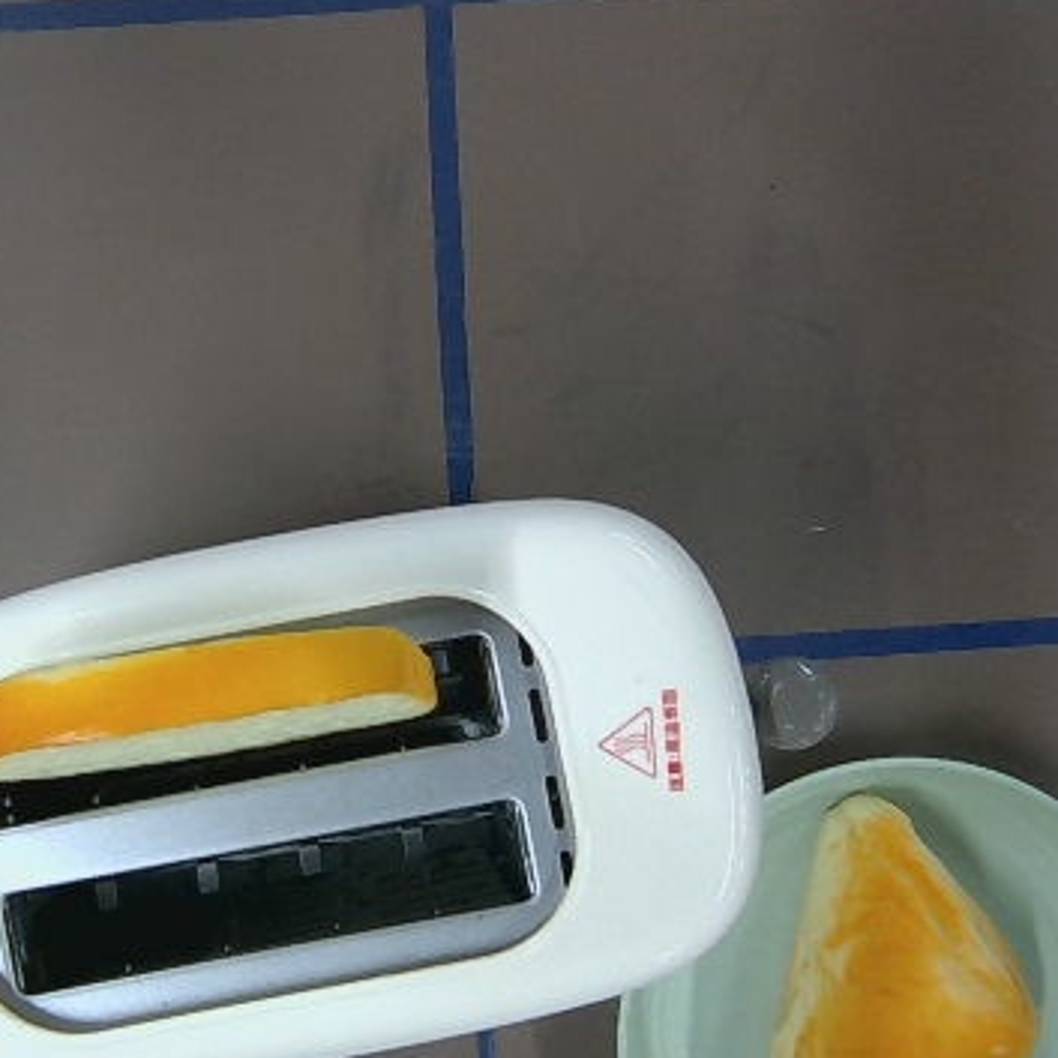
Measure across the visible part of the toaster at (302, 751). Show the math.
True size ≈ 12.8 cm
Opposite edges: (261, 541), (362, 1050)
Size in the image = √((362 − 261)² + (1050 − 541)²) = 519 px
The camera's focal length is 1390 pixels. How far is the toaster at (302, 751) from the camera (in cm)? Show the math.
Distance from the camera = focal length × true size / size in the image = 1390 × 12.8 / 519 = 34.3 cm
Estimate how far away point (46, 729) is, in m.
0.269
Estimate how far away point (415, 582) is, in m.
0.339
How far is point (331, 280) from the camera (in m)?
0.494
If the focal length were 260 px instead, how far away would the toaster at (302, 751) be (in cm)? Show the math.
Distance from the camera = focal length × true size / size in the image = 260 × 12.8 / 519 = 6.4 cm
